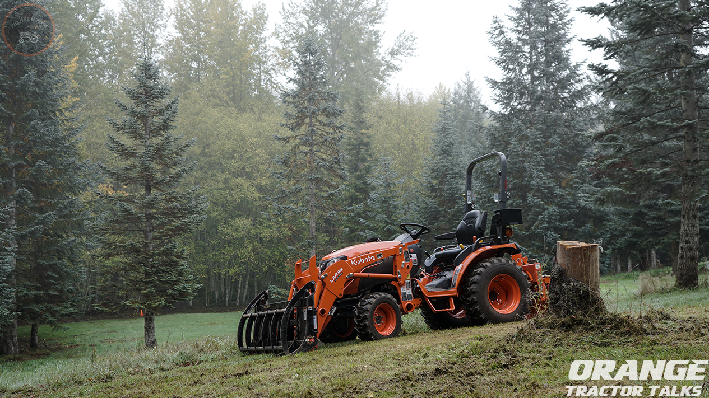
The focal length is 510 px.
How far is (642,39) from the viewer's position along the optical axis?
12947 mm

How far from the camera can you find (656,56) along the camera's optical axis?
43.4ft

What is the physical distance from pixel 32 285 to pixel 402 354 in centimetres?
1682

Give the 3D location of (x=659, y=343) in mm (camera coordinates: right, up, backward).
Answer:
(2675, -1273, -4440)

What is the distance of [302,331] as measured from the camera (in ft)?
22.8

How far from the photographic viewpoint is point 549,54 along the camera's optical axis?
27374 millimetres

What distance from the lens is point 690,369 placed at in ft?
11.5

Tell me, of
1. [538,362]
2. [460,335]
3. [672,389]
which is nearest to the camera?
[672,389]

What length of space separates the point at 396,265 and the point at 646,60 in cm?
1134

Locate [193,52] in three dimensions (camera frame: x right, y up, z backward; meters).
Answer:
(-12.22, 11.12, -38.46)

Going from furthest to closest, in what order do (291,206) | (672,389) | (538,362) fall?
(291,206), (538,362), (672,389)

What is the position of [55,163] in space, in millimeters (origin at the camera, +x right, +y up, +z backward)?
(-11069, 1329, -18830)

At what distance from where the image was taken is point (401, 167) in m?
38.7

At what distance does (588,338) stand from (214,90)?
36.6m

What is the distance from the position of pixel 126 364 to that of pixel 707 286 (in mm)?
12604

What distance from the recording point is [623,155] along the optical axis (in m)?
13.4

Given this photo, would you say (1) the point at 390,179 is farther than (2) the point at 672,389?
Yes

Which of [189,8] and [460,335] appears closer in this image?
[460,335]

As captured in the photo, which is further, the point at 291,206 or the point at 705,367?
the point at 291,206

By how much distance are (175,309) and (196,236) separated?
5.22 metres

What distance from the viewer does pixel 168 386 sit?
526cm

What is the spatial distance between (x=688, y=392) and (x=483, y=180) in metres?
26.1

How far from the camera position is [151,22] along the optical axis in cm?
3866
